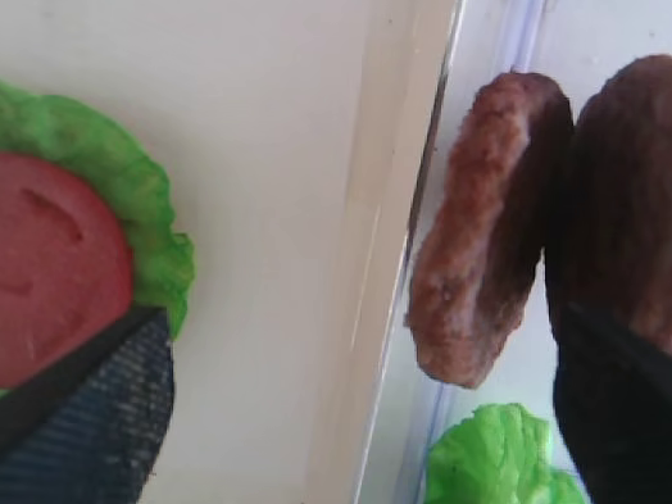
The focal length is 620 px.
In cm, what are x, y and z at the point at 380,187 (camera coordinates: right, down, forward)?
(1.6, -2.3, 22.1)

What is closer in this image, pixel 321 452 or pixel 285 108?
pixel 285 108

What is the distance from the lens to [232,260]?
0.234 meters

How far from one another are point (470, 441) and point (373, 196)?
0.317 ft

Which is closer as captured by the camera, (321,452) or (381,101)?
(381,101)

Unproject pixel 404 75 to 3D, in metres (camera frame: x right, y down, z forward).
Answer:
(0.023, -0.060, 0.210)

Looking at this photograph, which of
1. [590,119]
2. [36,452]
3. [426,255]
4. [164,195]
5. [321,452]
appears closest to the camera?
[36,452]

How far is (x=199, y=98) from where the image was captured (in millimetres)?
218

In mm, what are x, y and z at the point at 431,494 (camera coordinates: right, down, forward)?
(36, 91, 242)

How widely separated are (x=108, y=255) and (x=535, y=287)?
0.490ft

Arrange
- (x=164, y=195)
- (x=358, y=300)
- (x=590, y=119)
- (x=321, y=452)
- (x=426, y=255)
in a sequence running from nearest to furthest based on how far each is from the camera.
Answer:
(x=426, y=255)
(x=590, y=119)
(x=164, y=195)
(x=358, y=300)
(x=321, y=452)

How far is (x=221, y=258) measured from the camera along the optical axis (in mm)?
234

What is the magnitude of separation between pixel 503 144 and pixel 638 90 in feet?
0.146

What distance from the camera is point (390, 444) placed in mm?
254

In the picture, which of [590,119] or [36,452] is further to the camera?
[590,119]

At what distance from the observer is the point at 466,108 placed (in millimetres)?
214

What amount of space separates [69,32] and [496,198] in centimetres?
16.2

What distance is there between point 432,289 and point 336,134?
0.304ft

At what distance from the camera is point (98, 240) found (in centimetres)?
20.3

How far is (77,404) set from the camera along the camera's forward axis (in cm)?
8.9

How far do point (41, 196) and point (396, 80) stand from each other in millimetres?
120

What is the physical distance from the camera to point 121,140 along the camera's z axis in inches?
7.98

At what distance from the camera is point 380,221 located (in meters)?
0.225
